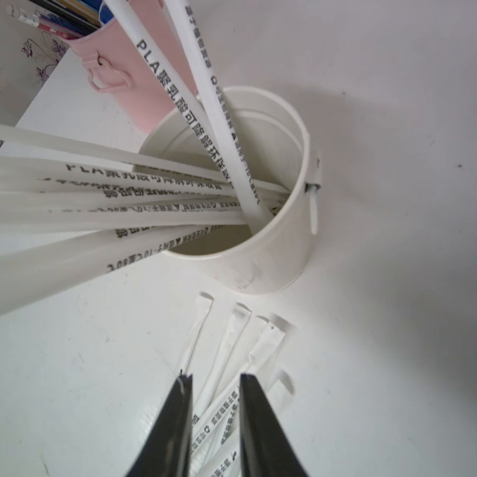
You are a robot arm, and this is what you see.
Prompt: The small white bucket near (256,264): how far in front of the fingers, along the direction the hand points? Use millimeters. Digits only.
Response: 53

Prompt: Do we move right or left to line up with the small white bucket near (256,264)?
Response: right

